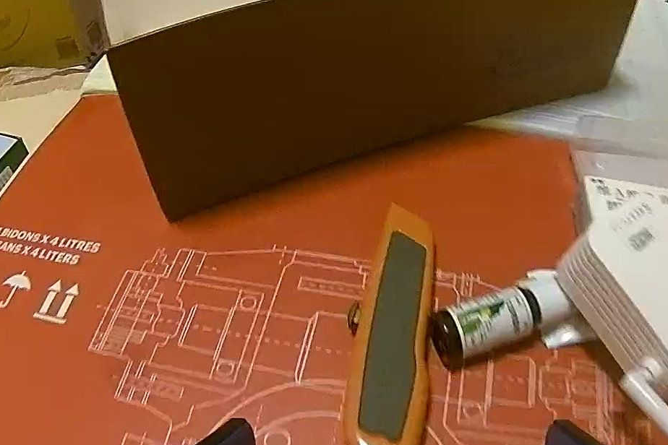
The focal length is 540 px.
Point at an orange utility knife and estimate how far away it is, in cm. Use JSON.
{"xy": [389, 343], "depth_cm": 22.9}
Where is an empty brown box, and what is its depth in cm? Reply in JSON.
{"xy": [373, 48], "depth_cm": 25.8}
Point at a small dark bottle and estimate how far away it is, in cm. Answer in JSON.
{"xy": [489, 326], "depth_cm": 23.2}
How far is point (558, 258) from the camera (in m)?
0.287
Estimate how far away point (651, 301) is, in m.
0.207
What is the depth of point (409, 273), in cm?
25.2
